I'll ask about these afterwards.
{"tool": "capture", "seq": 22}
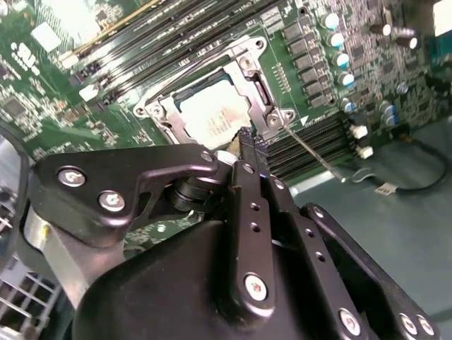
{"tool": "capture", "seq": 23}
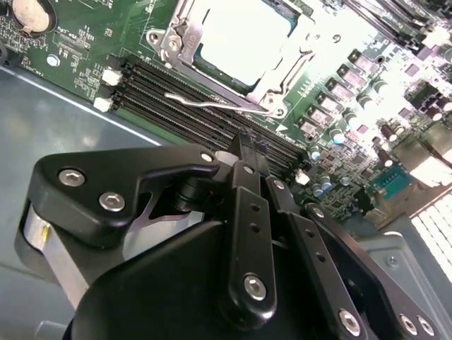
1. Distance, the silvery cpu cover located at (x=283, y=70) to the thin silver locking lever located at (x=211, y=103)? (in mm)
Around 51 mm
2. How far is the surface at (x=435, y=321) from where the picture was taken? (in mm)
Around 150 mm
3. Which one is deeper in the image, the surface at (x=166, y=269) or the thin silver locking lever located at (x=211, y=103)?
The thin silver locking lever located at (x=211, y=103)
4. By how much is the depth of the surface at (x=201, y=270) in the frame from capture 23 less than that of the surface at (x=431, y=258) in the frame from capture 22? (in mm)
85 mm
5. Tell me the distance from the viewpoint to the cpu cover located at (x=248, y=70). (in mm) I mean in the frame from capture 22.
Around 185 mm
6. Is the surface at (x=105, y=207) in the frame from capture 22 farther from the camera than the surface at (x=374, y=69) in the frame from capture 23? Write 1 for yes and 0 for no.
0
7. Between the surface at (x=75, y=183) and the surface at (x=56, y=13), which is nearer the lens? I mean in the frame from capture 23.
The surface at (x=75, y=183)
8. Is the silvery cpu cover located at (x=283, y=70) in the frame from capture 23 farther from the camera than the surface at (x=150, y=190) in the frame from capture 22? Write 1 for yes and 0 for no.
1
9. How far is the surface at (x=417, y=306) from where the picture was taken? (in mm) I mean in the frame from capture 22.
Around 86 mm
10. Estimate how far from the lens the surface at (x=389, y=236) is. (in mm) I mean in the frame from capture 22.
Around 174 mm
